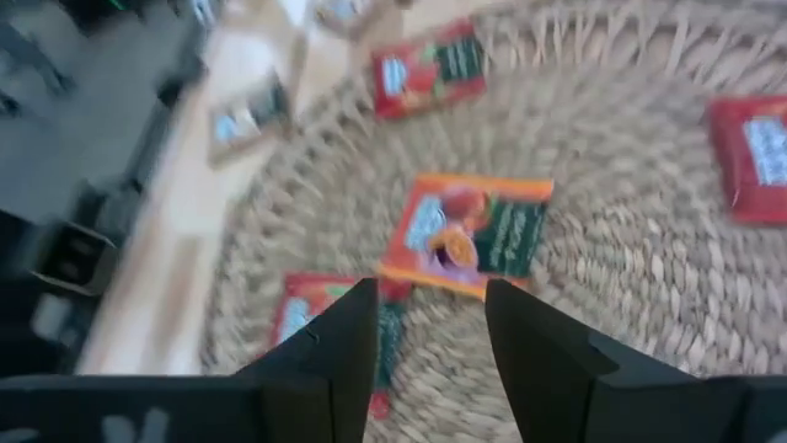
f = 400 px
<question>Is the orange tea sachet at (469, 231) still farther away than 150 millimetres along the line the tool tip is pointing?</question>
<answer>no</answer>
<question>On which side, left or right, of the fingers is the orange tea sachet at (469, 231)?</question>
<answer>Right, I think.</answer>
